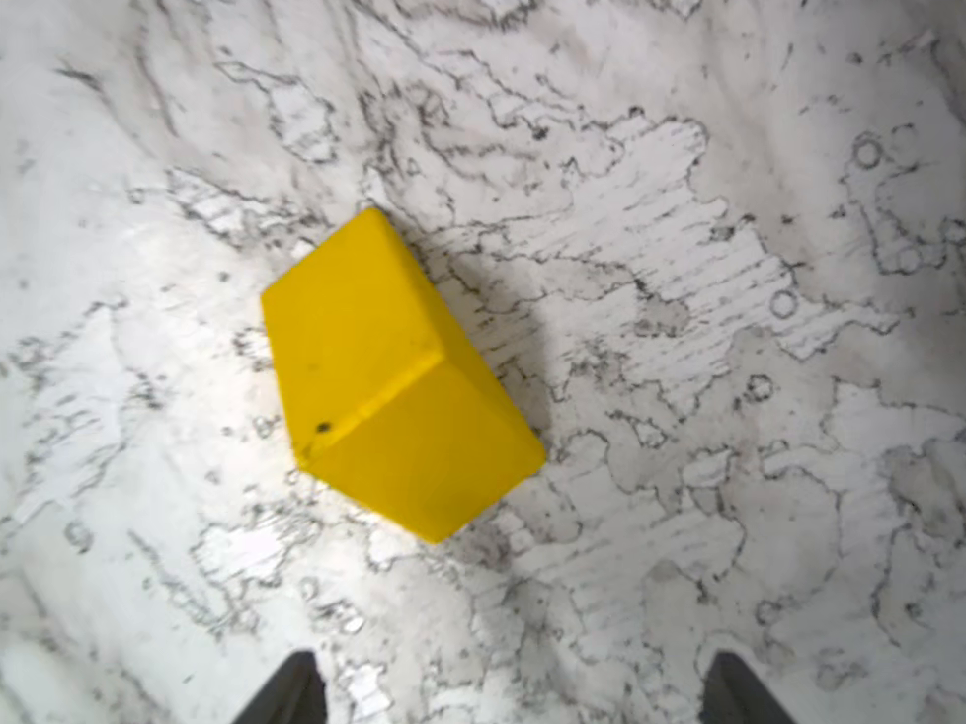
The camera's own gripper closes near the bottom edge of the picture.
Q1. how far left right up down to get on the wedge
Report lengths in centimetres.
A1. left: 2 centimeters, up: 3 centimeters

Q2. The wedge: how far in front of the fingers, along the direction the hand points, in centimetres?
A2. 3 centimeters

